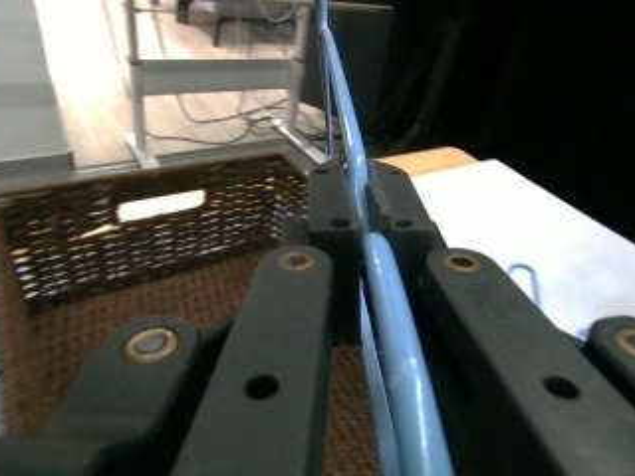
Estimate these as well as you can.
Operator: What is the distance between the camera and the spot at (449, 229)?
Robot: 2.0 feet.
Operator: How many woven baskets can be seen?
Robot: Just one
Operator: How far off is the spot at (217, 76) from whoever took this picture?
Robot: 6.1 feet.
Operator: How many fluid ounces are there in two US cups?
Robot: 16 fluid ounces
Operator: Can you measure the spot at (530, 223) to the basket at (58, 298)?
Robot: 2.1 feet.
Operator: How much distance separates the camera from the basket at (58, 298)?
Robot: 1.3 feet.
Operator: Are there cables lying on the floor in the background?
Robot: Yes, some cables are lying on the floor near the metal frame.
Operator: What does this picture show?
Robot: A dark gripper holds a glossy light-blue strand beside a brown woven basket, with a white surface on the right and a desk frame and cables on the floor behind.
